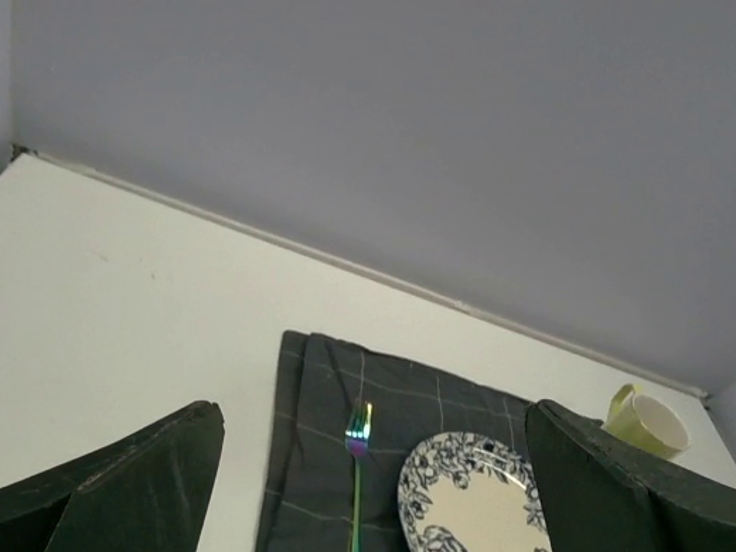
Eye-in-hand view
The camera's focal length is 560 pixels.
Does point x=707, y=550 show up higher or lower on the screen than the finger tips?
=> lower
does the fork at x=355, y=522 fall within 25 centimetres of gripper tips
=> no
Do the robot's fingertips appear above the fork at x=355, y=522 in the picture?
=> yes
